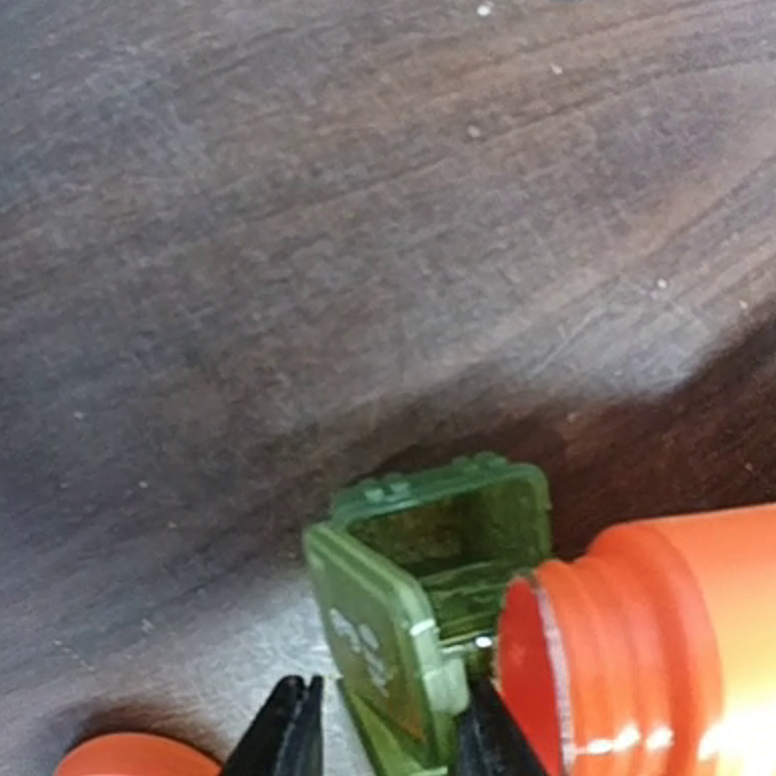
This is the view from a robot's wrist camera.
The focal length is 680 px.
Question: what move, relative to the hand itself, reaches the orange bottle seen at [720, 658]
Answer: right by 4.4 cm; up by 1.9 cm; back by 1.0 cm

